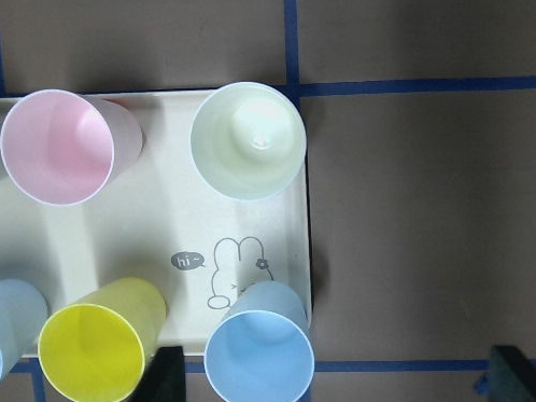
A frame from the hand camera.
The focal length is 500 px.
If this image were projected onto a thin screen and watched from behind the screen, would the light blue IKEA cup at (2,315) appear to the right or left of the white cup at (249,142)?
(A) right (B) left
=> (A) right
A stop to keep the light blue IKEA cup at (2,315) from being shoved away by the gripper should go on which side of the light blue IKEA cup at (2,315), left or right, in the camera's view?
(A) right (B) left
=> (B) left
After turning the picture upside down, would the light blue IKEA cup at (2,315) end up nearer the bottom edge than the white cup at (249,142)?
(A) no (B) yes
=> (A) no
